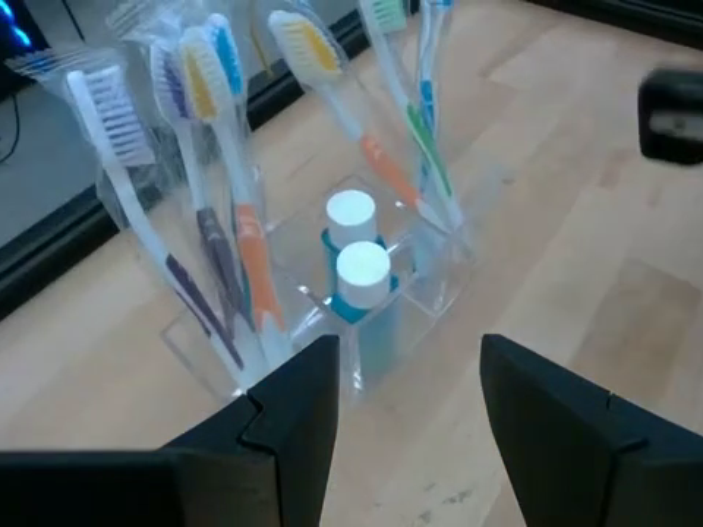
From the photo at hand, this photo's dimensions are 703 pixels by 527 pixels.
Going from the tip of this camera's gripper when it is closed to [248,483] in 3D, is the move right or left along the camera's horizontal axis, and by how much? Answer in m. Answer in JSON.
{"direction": "left", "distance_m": 0.024}

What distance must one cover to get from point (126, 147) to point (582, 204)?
299 mm

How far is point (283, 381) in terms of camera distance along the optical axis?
0.081m

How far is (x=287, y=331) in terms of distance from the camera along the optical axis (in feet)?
0.695

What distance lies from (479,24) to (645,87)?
0.298m

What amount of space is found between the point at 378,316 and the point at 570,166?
0.233 m

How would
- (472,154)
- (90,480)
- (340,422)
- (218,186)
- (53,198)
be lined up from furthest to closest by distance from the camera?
(53,198)
(472,154)
(340,422)
(218,186)
(90,480)

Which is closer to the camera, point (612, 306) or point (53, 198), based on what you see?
point (612, 306)

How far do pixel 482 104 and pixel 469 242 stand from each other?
0.156 metres

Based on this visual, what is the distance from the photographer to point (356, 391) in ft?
0.855

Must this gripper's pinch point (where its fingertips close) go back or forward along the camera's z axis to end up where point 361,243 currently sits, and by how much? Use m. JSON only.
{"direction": "forward", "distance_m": 0.093}

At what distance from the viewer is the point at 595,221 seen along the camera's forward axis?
12.80 inches

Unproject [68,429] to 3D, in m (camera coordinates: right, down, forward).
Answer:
(-0.155, 0.091, 0.261)

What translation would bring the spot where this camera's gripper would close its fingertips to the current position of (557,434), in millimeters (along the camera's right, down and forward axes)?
(18, 6, -38)

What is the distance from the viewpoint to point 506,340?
0.333ft

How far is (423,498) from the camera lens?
0.228m

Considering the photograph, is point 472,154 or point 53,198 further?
point 53,198

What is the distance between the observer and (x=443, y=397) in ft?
0.847

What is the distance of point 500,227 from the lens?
32.7 cm

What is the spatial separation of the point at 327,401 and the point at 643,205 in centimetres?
33.0

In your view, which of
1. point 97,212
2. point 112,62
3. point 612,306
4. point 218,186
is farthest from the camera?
point 97,212

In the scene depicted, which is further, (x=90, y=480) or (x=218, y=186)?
(x=218, y=186)

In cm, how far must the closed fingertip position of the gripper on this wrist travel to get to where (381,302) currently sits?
9.7

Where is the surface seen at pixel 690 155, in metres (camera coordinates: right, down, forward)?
(0.190, -0.060, 0.259)

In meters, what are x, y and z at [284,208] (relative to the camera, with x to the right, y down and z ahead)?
(-0.049, -0.040, 0.351)

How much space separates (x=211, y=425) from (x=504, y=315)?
9.74 inches

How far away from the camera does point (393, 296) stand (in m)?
0.208
